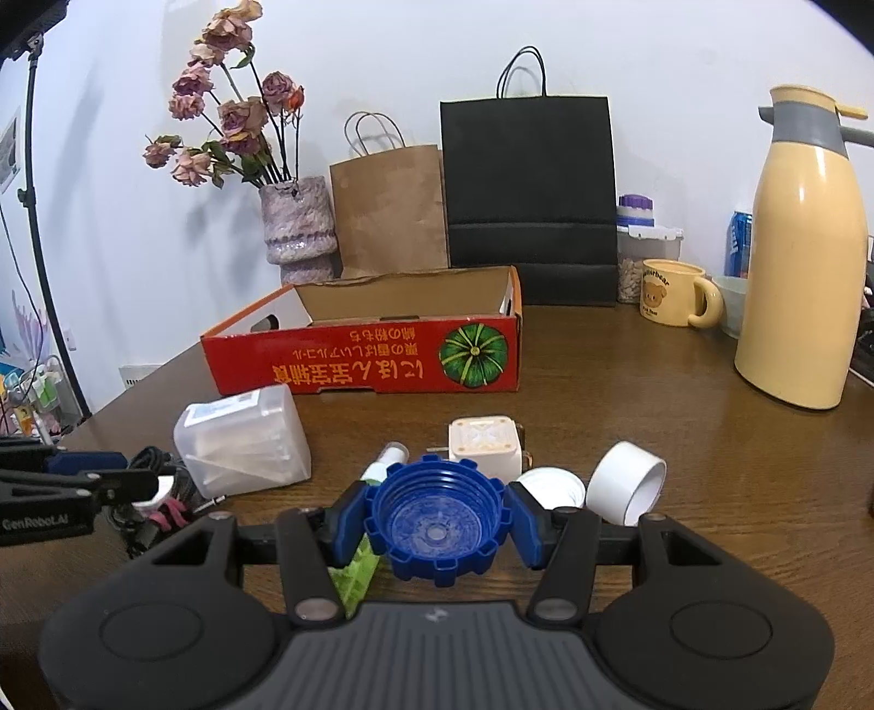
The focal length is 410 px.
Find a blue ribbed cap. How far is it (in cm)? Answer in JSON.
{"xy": [435, 525], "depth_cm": 13.1}
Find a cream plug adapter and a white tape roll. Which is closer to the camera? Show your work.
Cream plug adapter: at (484, 448), depth ≈ 23.6 cm
White tape roll: at (626, 484), depth ≈ 18.6 cm
Comparison: 18.6 < 23.6
Closer to the camera: white tape roll
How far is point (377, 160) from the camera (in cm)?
60.4
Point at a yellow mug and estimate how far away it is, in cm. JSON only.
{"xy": [675, 301], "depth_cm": 46.6}
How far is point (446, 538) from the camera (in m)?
0.126
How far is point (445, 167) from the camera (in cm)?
53.8
